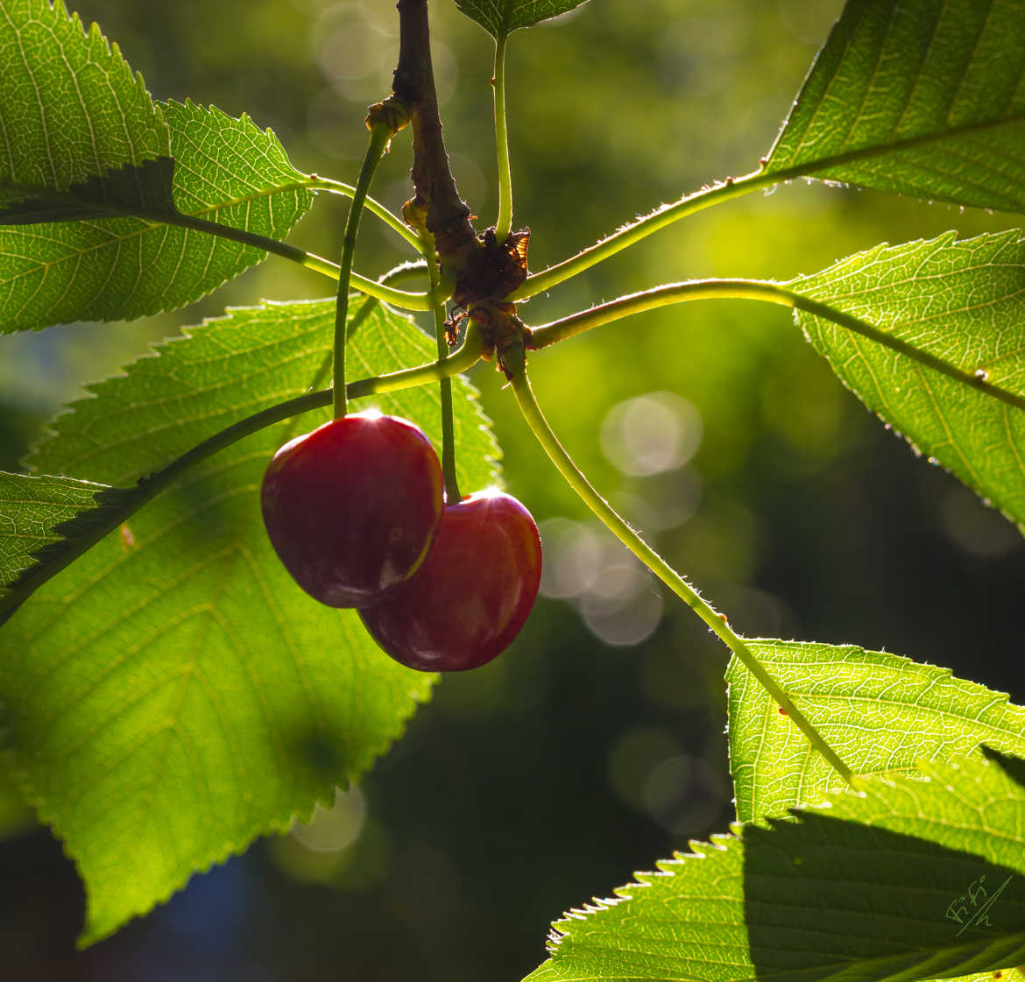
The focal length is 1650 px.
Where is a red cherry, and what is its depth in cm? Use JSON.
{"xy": [353, 506], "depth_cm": 19.4}
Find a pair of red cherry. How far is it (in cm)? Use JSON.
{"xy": [402, 541], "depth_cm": 19.6}
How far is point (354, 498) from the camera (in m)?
0.194
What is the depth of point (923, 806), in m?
0.176
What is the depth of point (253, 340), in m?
0.254
